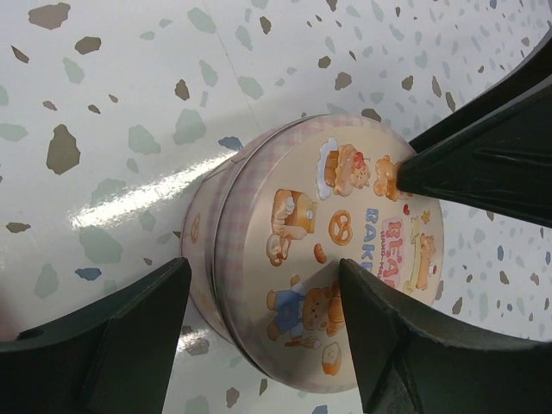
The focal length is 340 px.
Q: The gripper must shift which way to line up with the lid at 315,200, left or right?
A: right
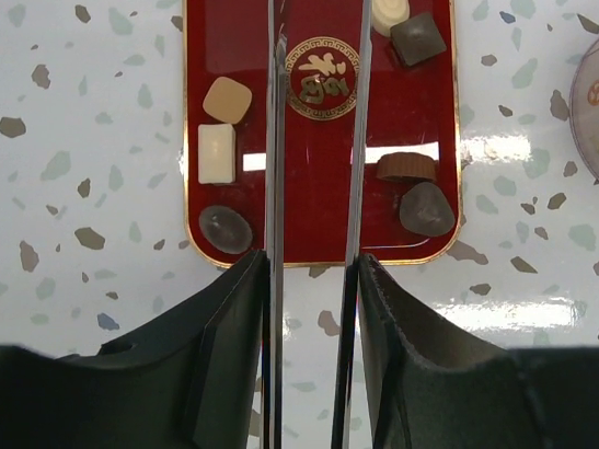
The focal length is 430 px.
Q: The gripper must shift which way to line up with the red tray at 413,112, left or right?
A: right
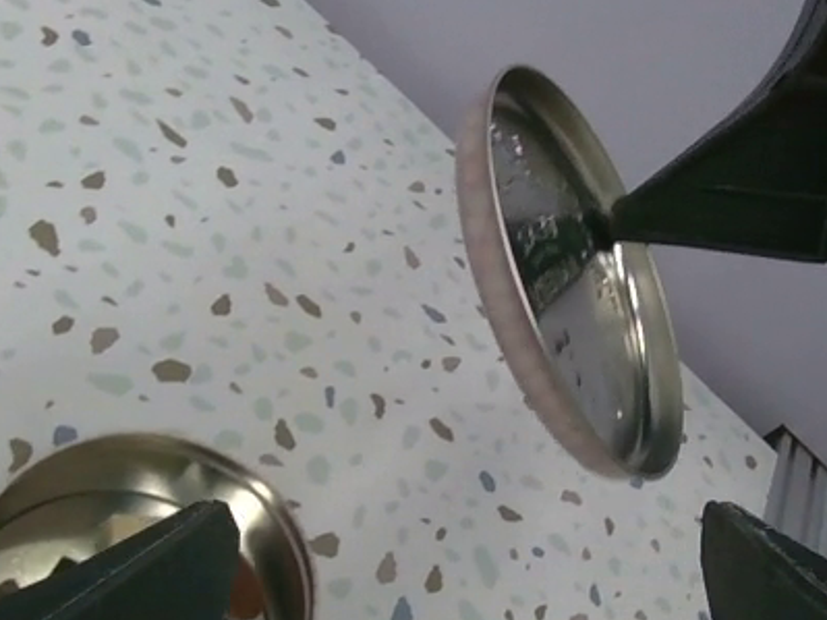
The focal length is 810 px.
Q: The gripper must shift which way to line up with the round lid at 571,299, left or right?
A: right
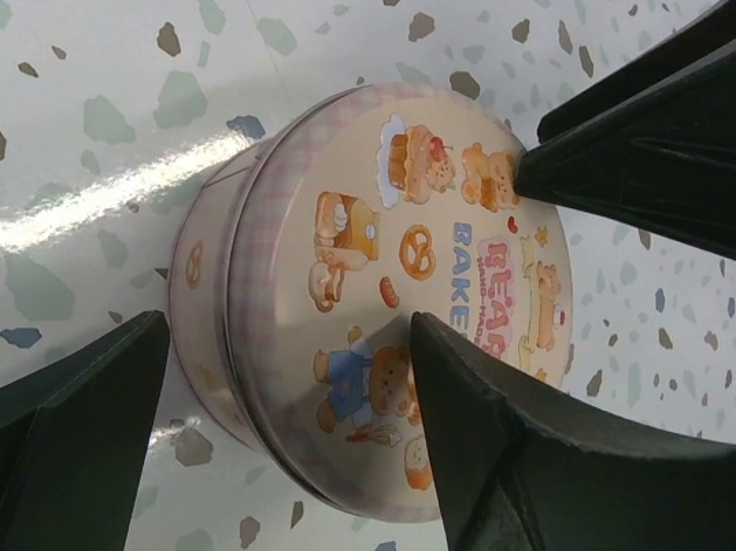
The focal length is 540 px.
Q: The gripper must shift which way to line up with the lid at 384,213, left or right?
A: right
